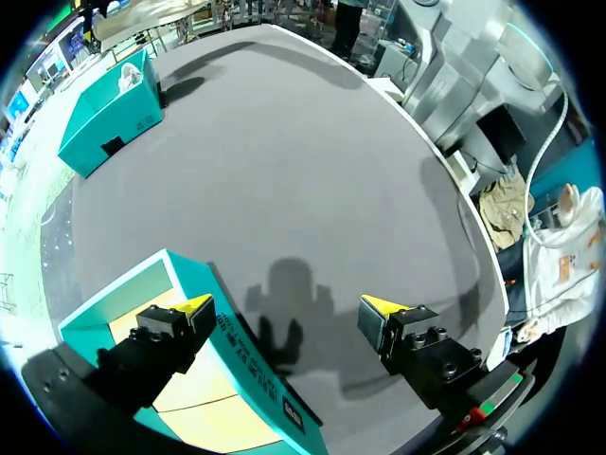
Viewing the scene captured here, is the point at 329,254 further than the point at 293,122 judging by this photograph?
No

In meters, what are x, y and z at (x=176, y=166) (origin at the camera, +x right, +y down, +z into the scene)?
(-0.247, -0.124, 0.345)

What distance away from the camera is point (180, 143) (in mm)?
362

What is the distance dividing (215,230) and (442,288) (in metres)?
0.465

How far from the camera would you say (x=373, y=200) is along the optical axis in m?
0.366

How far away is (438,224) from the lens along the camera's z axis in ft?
1.220

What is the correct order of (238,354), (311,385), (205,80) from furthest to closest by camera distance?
(205,80), (311,385), (238,354)

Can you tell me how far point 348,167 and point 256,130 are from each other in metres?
0.210

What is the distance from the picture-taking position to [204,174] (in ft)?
1.133

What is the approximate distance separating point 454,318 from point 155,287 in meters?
0.580

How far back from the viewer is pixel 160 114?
36.2 centimetres

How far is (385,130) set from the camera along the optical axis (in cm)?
43.3

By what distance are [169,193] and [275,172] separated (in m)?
0.210

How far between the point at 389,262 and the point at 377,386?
9.63 inches

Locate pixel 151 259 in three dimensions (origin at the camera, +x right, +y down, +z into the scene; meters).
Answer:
(-0.150, 0.033, 0.165)

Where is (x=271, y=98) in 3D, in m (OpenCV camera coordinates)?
(-0.063, -0.321, 0.424)

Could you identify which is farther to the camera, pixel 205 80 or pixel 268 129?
pixel 205 80

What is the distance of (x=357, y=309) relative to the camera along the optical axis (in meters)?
0.305

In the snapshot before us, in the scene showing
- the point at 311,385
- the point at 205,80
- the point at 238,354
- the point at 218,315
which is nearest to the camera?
the point at 238,354

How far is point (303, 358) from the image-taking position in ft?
0.897

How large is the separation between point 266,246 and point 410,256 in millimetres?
271

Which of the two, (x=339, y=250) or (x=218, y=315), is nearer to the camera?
(x=218, y=315)

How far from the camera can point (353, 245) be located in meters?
0.336
